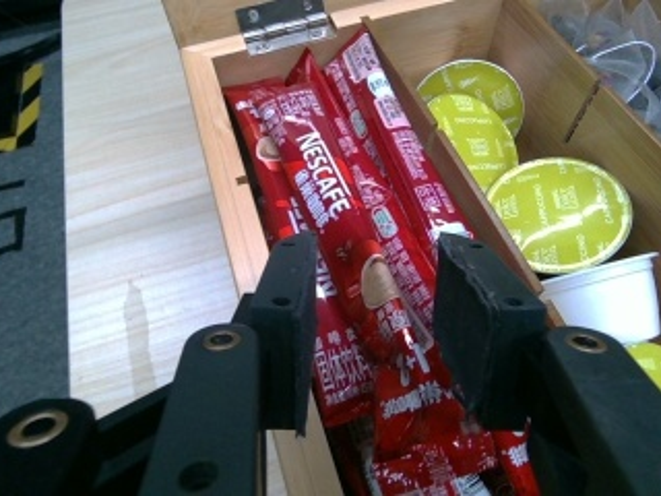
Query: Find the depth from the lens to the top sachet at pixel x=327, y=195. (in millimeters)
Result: 132 millimeters
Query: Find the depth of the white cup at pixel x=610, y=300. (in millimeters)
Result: 145 millimeters
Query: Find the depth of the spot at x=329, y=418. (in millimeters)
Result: 115 millimeters
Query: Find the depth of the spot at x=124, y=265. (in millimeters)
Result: 221 millimeters
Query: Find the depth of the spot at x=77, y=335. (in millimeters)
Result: 203 millimeters
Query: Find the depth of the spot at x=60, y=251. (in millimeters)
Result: 953 millimeters
